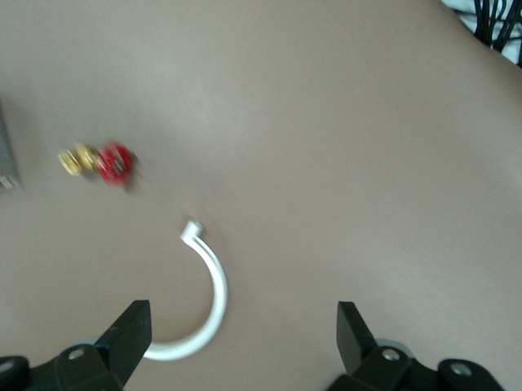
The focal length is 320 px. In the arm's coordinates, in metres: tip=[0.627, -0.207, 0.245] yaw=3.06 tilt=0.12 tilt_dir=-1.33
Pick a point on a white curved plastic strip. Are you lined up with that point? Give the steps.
White curved plastic strip: at (178, 349)
Spot straight below the gripper: (263, 251)
Offset right in the image ≈ -0.108 m
Offset up in the image ≈ -0.119 m
Image right, in the arm's axes = (cos(yaw), sin(yaw)) = (cos(3.06), sin(3.06)) = (-0.997, 0.082)
Image up, in the arm's axes = (-sin(yaw), cos(yaw)) = (-0.082, -0.997)
Move = offset right × image right + offset up × image up = -0.108 × (-0.997, 0.082) + (-0.119) × (-0.082, -0.997) = (0.117, 0.110) m
Goal = tip + move = (0.627, -0.207) + (0.117, 0.110) = (0.744, -0.097) m
Distance to move = √(0.117² + 0.110²) = 0.161 m
Lined up (within 0.02 m)? 0.161 ≥ 0.02, so no
